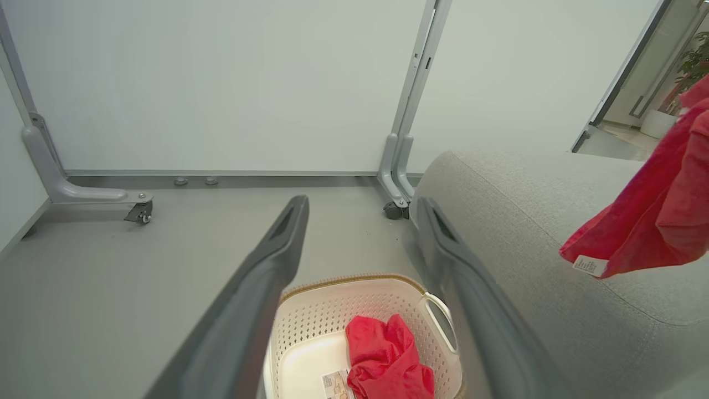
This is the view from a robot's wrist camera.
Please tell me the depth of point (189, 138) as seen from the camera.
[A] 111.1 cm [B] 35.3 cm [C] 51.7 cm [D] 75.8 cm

[D]

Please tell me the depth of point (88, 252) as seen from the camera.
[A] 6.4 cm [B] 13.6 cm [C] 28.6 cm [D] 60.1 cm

[D]

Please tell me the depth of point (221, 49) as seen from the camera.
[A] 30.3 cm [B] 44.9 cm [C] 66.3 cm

[C]

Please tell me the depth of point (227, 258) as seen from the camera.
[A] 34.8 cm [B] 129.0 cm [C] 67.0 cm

[C]

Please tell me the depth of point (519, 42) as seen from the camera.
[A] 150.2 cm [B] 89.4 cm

[B]

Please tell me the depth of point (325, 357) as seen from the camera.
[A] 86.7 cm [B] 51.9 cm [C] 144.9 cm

[B]

